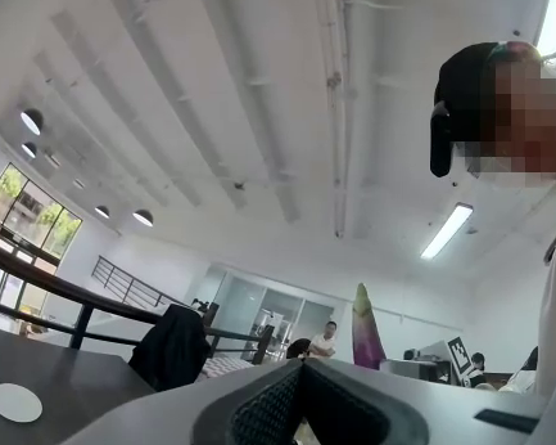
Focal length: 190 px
Which object, the spot at x=312, y=219 or the eggplant near x=367, y=328, has more distance to the camera?
The spot at x=312, y=219.
How much greater is the camera distance to the spot at x=254, y=263 than to the spot at x=328, y=199? Use feet.
2.7 ft.
Tell me the distance between the camera and the spot at x=144, y=392. Use feet.
1.9 ft.
